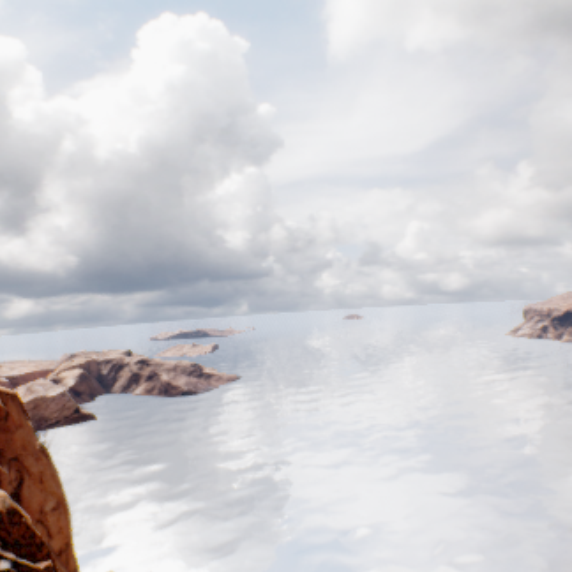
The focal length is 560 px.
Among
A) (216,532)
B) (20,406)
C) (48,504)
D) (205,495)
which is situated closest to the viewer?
(48,504)

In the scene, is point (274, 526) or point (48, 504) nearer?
point (48, 504)

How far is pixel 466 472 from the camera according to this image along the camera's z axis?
76.6 meters

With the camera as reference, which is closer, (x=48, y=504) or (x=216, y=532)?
(x=48, y=504)

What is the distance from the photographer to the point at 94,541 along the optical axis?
6344 centimetres

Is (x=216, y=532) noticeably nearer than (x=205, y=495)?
Yes

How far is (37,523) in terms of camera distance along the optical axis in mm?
50540

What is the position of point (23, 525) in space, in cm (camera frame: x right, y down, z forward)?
(-1602, 1477, 3480)

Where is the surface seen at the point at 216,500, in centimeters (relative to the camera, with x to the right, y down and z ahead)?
(-894, 2792, 7299)

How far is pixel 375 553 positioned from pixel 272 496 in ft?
65.4

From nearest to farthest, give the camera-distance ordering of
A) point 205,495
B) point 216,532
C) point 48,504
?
point 48,504, point 216,532, point 205,495

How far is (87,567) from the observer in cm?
5745

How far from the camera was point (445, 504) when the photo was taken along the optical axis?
6656 centimetres

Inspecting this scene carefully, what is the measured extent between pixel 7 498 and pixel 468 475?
59298 mm

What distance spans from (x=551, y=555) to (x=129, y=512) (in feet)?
158

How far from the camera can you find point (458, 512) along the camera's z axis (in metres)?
63.9

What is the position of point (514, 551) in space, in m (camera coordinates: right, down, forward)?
(22.10, 25.82, 54.20)

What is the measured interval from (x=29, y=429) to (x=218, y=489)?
95.9ft

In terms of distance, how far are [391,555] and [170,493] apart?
111 ft

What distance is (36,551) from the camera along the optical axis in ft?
114

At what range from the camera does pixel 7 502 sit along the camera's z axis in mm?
34567

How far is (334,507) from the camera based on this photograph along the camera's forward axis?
68.0 meters

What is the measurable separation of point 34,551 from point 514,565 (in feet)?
135
